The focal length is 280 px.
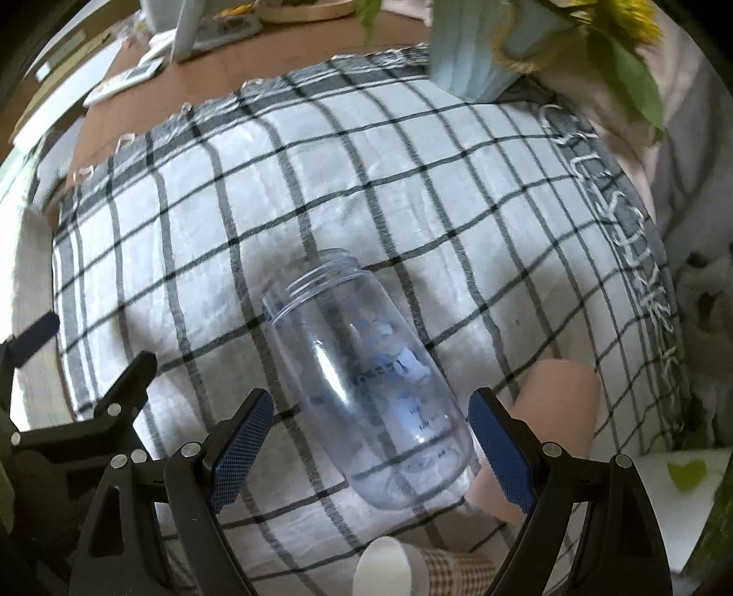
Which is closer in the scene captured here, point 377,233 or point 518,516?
point 518,516

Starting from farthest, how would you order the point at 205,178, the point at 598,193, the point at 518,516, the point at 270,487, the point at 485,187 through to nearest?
1. the point at 598,193
2. the point at 485,187
3. the point at 205,178
4. the point at 270,487
5. the point at 518,516

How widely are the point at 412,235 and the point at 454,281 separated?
4.4 centimetres

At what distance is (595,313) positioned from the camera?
21.2cm

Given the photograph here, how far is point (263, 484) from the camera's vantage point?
15.1 centimetres

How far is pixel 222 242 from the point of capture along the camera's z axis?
174 mm

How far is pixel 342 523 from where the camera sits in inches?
6.02

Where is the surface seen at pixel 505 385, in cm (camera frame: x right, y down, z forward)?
(9.9, 5.2, 18.6)

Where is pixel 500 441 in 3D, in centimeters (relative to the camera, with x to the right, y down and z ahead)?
(4.3, 4.3, 8.1)

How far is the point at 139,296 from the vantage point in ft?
0.52

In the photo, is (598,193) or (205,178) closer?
(205,178)

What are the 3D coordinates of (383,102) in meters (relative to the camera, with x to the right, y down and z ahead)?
(0.012, -0.204, 0.217)

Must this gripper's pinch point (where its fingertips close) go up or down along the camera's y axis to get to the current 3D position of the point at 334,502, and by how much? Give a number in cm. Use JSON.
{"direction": "down", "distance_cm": 8.8}

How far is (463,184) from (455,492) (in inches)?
9.55

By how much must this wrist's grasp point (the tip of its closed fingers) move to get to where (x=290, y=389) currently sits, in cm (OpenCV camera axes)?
(-5.1, 1.0, 3.7)

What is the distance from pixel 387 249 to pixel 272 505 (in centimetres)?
19.4

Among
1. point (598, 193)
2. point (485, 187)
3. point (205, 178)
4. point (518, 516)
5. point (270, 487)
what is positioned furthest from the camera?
point (598, 193)

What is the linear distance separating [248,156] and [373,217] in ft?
0.38

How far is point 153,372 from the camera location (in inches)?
4.61

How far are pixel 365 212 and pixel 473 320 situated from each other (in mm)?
109

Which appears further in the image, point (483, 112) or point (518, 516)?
point (483, 112)

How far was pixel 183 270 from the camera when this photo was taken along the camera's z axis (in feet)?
0.55

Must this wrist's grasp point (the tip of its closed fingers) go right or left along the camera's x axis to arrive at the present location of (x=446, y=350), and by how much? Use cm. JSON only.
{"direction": "right", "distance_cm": 5.0}

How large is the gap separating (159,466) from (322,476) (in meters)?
0.12

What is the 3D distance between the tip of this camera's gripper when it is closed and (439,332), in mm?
76

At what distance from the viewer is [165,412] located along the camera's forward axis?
148 millimetres

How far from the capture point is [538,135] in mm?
247
